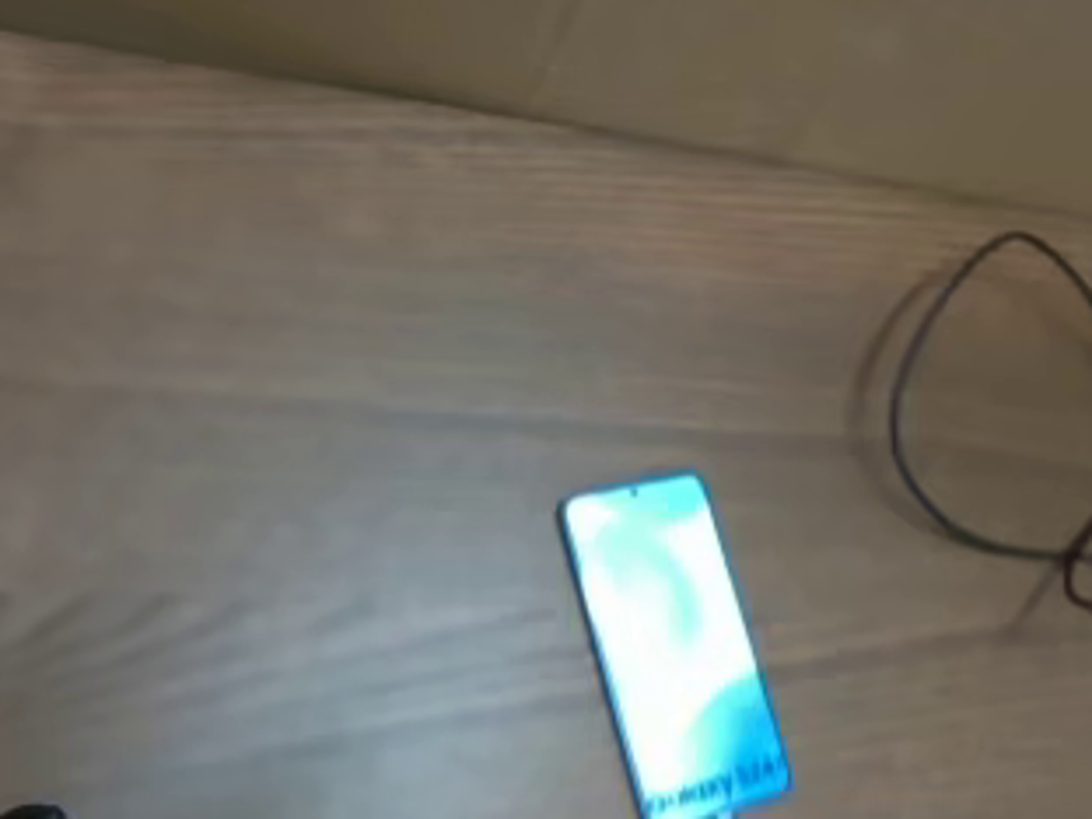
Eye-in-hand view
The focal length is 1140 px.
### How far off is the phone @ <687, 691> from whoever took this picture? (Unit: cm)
About 52.3cm

